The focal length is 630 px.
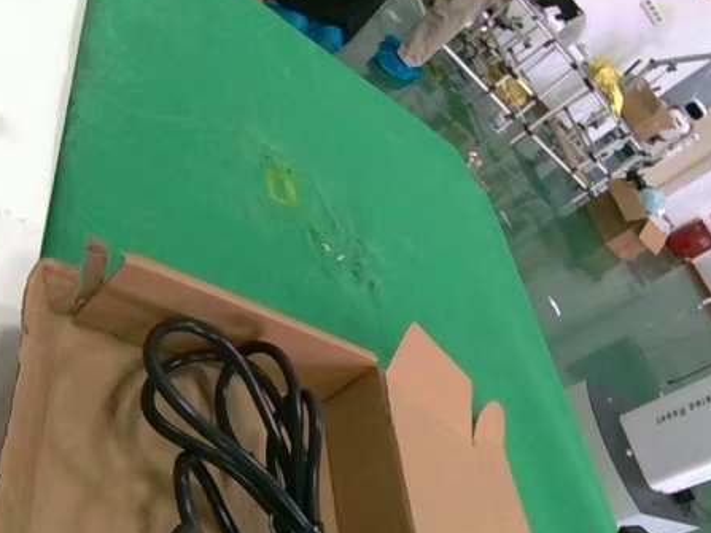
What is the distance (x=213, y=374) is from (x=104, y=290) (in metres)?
0.089

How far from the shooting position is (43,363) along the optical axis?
0.271 m

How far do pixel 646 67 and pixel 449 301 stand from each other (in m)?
5.315

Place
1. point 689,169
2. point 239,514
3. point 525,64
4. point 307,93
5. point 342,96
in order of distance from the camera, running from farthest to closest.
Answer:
point 689,169 > point 525,64 > point 342,96 > point 307,93 > point 239,514

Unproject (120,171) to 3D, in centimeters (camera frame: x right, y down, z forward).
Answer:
(-14.9, -6.0, 39.8)

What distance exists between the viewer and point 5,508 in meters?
0.207

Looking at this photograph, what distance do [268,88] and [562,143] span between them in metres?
4.945

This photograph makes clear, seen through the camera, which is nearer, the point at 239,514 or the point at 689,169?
the point at 239,514

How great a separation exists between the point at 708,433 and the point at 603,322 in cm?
183.6

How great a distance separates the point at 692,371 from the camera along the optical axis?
4733 millimetres

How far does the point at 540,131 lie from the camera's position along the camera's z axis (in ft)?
16.586

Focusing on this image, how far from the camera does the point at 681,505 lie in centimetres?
225.5

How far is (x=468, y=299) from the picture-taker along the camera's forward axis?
674mm

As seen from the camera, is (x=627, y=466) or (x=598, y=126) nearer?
(x=627, y=466)

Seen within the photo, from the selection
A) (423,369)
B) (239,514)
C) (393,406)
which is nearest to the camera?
(239,514)

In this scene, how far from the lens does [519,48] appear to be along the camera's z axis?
4435 millimetres

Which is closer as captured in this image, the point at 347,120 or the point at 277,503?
the point at 277,503

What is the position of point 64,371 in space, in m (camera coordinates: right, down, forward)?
(-0.135, 0.049, 0.288)

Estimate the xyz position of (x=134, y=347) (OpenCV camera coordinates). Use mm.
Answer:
(-115, 42, 325)

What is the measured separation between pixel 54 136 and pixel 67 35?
0.106 m

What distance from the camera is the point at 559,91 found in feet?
16.066

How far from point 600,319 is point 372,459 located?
12.449 feet

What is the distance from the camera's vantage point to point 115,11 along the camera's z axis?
0.490 meters
